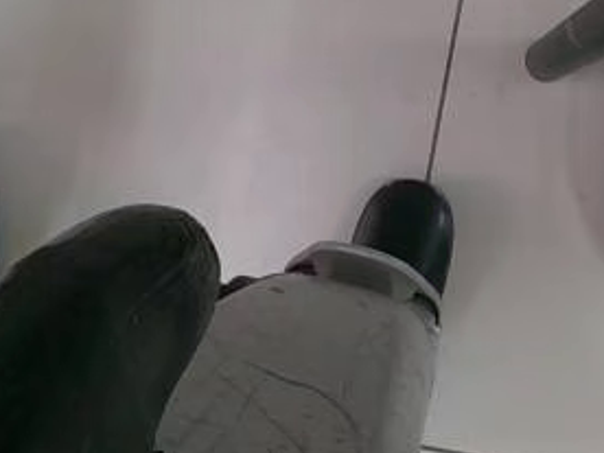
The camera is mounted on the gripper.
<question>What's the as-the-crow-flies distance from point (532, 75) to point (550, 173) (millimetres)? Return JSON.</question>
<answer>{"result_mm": 72}</answer>
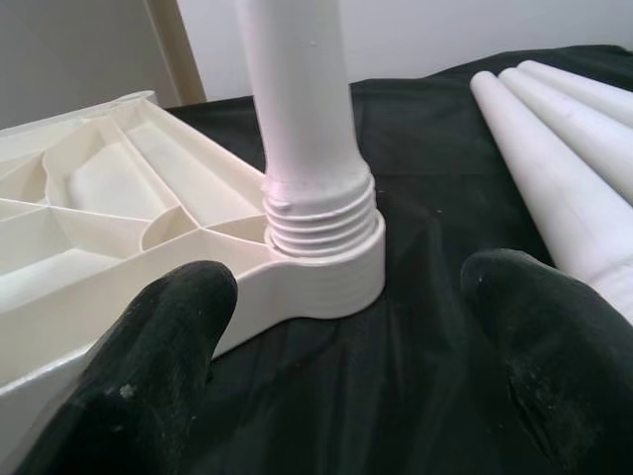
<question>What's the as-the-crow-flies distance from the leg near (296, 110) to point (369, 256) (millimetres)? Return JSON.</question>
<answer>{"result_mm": 70}</answer>
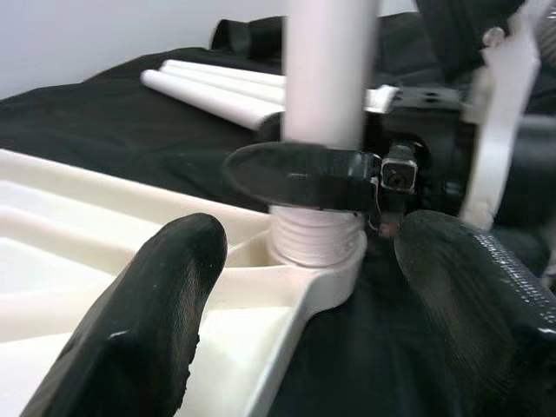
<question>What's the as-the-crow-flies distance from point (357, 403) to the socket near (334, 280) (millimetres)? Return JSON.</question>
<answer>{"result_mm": 56}</answer>
